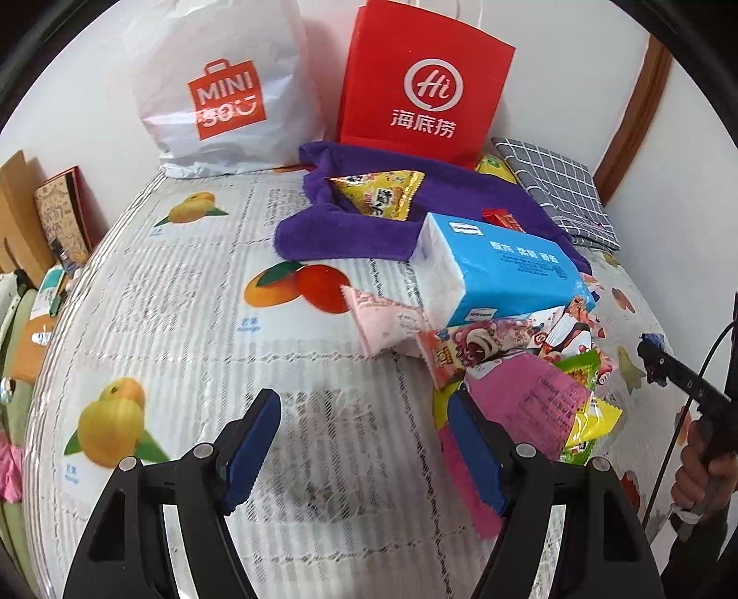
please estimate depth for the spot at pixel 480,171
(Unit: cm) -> 40.6 centimetres
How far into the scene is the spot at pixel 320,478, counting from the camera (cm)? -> 13.0 centimetres
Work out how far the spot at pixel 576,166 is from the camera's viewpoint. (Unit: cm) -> 45.5 centimetres
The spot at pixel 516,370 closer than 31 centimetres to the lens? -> yes
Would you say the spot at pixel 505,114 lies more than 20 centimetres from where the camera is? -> yes
